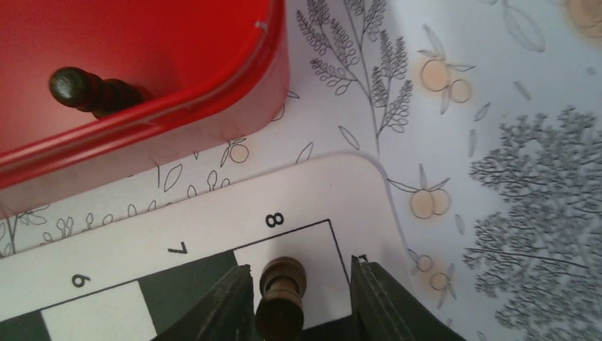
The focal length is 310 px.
Measured from the camera, pixel <289, 118> is 0.111 m away.
The z-distance from the camera to pixel <191, 18> is 0.105 m.
Relative to the camera, pixel <584, 301> sits at a depth of 0.116 m.
